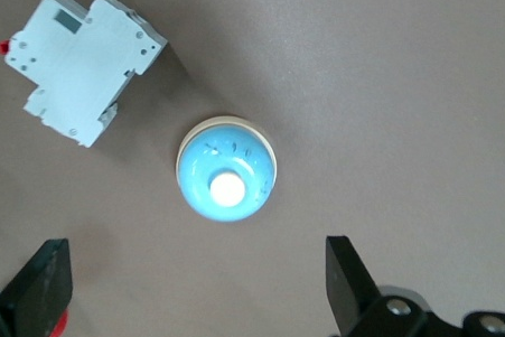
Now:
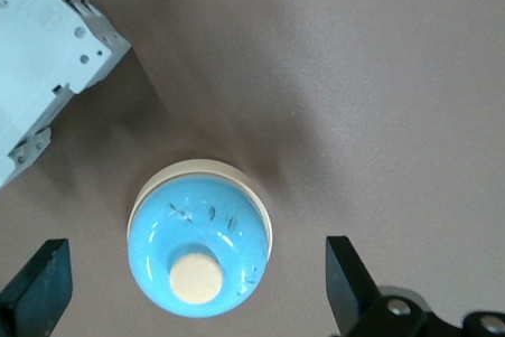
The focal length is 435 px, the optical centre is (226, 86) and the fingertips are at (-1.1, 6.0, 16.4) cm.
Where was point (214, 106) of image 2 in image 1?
[229, 78]
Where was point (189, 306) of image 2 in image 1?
[224, 208]
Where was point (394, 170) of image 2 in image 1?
[358, 113]
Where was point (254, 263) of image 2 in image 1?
[265, 178]
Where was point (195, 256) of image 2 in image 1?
[226, 175]
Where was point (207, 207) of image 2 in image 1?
[231, 143]
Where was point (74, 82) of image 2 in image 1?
[138, 67]
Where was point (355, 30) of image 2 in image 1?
[321, 17]
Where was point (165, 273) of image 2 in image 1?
[206, 189]
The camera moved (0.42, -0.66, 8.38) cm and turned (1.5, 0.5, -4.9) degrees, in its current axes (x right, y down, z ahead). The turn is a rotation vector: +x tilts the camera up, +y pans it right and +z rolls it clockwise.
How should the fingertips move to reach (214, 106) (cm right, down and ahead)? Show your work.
In image 1: (229, 78)
Lens distortion: small
Without the rotation = (229, 78) rotated by (-1.5, -0.5, 4.9) degrees = (225, 89)
Shift in y = 89 - 106 = -17 px
Pixels from centre = 89 - 86 = 3 px
Depth = (focal length · move down - pixels from centre · move ahead) / shift = (435 · (-0.66) - 3 · 8.38) / (-17) = (-287.1 - 25.14) / (-17) = -312.24 / (-17) = 18.4 cm
Right of the camera = (x - centre x) · depth / focal length = (214 - 226) · 18.4 / 435 = -0.5 cm
Down from the camera = (y - centre y) · depth / focal length = (106 - 86) · 18.4 / 435 = 0.8 cm
Offset = (right, down, depth) - fingertips = (-0.5, 0.8, 18.4) - (-1.1, 6.0, 16.4) = (0.6, -5.2, 2.0) cm
Between the fingers? no
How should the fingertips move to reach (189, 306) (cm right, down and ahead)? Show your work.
In image 1: (224, 208)
Lens distortion: small
Without the rotation = (224, 208) rotated by (-1.5, -0.5, 4.9) degrees = (209, 220)
Shift in y = 220 - 306 = -86 px
Pixels from centre = 220 - 86 = 134 px
Depth = (focal length · move down - pixels from centre · move ahead) / shift = (435 · (-0.66) - 134 · 8.38) / (-86) = (-287.1 - 1122.92) / (-86) = -1410.02 / (-86) = 16.4 cm
Right of the camera = (x - centre x) · depth / focal length = (189 - 226) · 16.4 / 435 = -1.4 cm
Down from the camera = (y - centre y) · depth / focal length = (306 - 86) · 16.4 / 435 = 8.3 cm
Offset = (right, down, depth) - fingertips = (-1.4, 8.3, 16.4) - (-1.1, 6.0, 16.4) = (-0.3, 2.3, 0.0) cm
Between the fingers? no
